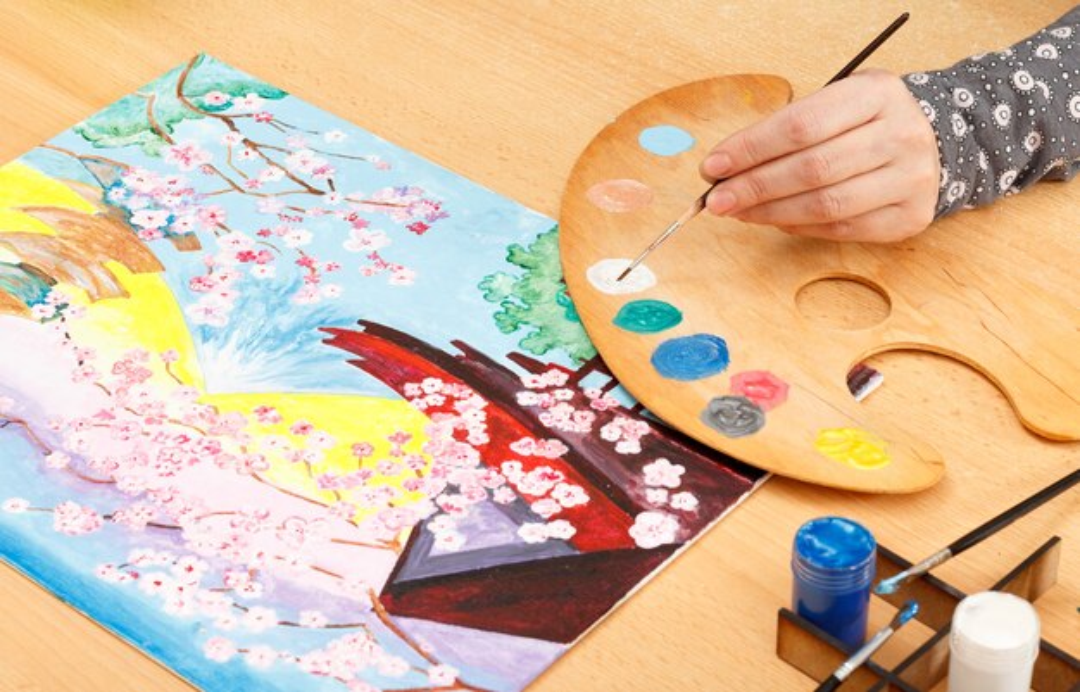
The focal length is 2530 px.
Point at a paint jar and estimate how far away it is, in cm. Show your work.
Pixel: (834, 577)
Edges: (828, 516), (844, 644)
Apparent size = sqrt((844 - 828)**2 + (644 - 516)**2) = 129 px
Physical size ~ 6.2 cm
Distance from the camera = focal length * physical size / apparent size = 2530 * 6.2 / 129 = 121.6 cm
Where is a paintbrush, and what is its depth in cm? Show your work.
Pixel: (706, 195)
Edges: (616, 282), (906, 12)
Apparent size = sqrt((906 - 616)**2 + (282 - 12)**2) = 396 px
Physical size ~ 22.6 cm
Distance from the camera = focal length * physical size / apparent size = 2530 * 22.6 / 396 = 144.4 cm
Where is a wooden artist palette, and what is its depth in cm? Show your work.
Pixel: (763, 325)
Edges: (561, 237), (1079, 377)
Apparent size = sqrt((1079 - 561)**2 + (377 - 237)**2) = 537 px
Physical size ~ 30.0 cm
Distance from the camera = focal length * physical size / apparent size = 2530 * 30.0 / 537 = 141.3 cm
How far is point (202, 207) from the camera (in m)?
1.520
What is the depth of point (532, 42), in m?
1.661
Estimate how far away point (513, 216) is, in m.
1.507
